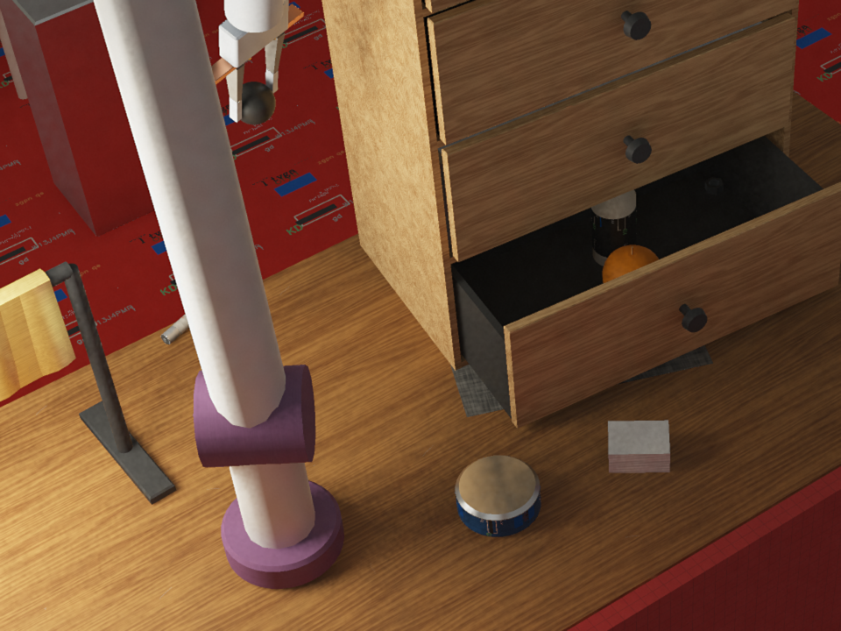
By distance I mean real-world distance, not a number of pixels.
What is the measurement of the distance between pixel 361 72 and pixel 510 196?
204 mm

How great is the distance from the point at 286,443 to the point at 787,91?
26.99 inches

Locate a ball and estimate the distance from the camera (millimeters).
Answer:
(257, 102), 1738 millimeters

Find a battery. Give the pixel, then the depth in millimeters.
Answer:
(175, 330), 2013 millimeters

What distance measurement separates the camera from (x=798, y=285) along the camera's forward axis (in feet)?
6.349

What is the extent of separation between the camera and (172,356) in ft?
6.567

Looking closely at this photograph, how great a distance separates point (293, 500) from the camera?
67.21 inches

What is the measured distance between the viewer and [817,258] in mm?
1923

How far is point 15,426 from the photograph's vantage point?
194.6cm

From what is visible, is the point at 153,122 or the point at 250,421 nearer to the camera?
the point at 153,122

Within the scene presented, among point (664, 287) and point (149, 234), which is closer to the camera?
point (664, 287)

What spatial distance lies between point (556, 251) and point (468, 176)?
0.318m

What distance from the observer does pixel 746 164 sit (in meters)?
2.034

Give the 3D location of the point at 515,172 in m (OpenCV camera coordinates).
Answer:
(0.096, -0.144, 1.785)

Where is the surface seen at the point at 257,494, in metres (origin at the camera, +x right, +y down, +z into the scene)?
(-0.154, 0.170, 1.688)

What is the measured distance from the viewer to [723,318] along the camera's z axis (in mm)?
1909

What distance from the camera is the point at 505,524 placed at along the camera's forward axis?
175.4 cm

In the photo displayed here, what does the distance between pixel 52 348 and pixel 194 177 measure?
1.384 feet
